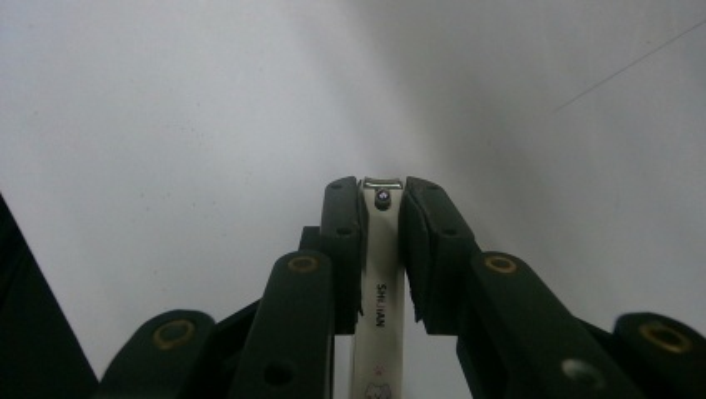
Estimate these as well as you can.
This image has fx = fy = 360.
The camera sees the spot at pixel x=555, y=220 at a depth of fourteen centimetres.
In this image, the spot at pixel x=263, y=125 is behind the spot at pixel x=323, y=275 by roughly eight centimetres.
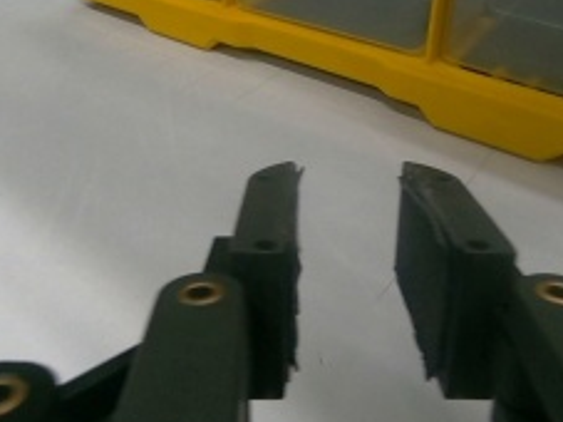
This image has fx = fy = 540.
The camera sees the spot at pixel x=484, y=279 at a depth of eight centimetres.
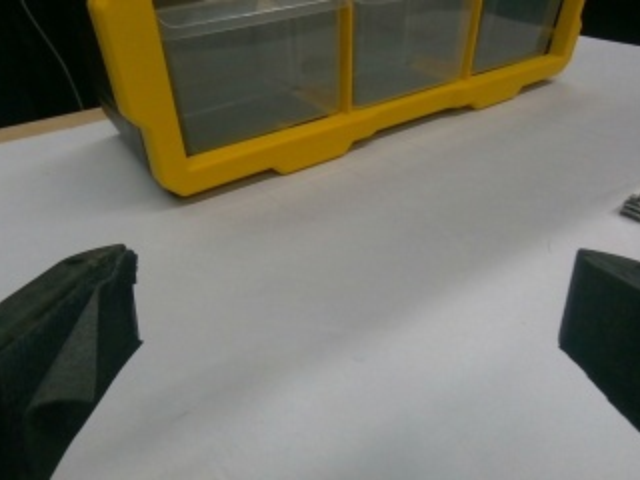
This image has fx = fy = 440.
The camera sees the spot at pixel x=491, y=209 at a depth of twenty-five centimetres.
